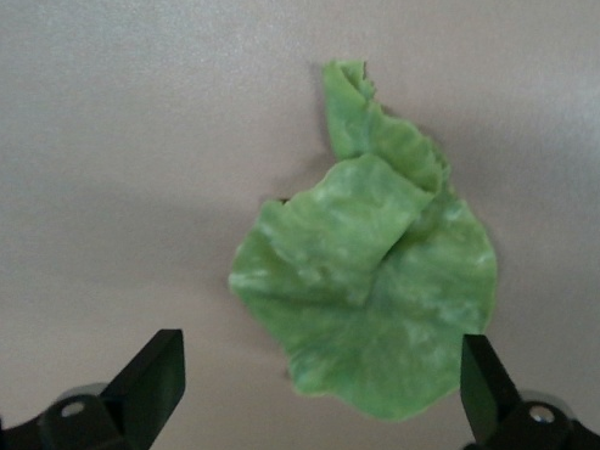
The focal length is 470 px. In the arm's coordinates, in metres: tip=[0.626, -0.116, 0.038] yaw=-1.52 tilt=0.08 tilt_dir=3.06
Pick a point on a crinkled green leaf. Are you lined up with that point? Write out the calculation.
Crinkled green leaf: at (366, 273)
Going straight down, the gripper lands at: (329, 310)
Gap right in the image: about 0.016 m
Gap up in the image: about 0.017 m
Image right, in the arm's axes = (cos(yaw), sin(yaw)) = (cos(-1.52), sin(-1.52)) = (0.051, -0.999)
Image up, in the arm's axes = (-sin(yaw), cos(yaw)) = (0.999, 0.051)
Move = gap right * image right + gap up * image up = 0.016 * (0.051, -0.999) + 0.017 * (0.999, 0.051) = (0.018, -0.015) m
Goal = tip + move = (0.626, -0.116) + (0.018, -0.015) = (0.644, -0.131) m
Length of the move = sqrt(0.018^2 + (-0.015)^2) = 0.023 m
Lined up (within 0.02 m)? 0.023 >= 0.02, so no
